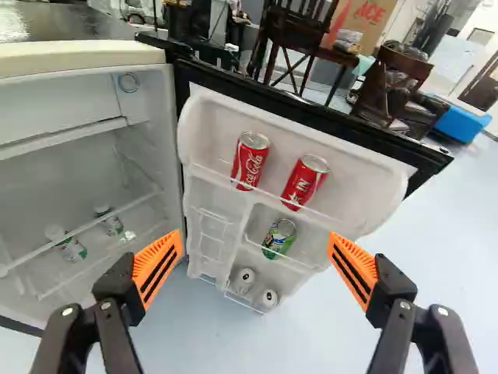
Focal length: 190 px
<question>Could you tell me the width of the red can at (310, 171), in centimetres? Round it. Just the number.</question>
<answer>5</answer>
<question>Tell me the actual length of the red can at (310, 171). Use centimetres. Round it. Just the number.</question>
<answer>9</answer>
